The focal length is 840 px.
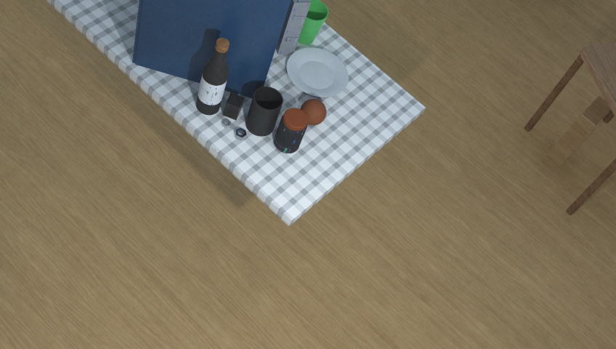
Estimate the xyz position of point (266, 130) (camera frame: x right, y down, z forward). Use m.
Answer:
(-0.102, -0.108, 2.046)

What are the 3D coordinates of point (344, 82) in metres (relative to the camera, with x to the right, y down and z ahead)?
(0.097, -0.243, 2.211)

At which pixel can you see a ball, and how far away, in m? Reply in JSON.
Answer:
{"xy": [314, 111], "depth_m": 2.071}

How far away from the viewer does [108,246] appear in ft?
8.346

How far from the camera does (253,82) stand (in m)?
2.074

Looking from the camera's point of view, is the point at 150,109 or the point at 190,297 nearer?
the point at 190,297

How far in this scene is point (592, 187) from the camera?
292.7cm

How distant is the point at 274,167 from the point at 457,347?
1010 millimetres

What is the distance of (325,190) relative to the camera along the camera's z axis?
2.022 metres

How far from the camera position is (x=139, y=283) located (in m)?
2.502

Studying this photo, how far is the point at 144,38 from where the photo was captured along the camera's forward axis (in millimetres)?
2011

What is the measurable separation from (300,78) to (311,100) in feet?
0.424

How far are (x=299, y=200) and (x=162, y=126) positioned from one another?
1001mm

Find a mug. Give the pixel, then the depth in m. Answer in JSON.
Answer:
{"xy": [261, 116], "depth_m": 2.000}

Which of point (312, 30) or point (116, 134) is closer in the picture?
point (312, 30)

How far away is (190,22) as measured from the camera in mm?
1943

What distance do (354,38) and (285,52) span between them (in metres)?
1.119

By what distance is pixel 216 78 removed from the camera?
1.948 m

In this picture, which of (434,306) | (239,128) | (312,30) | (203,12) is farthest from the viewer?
(434,306)
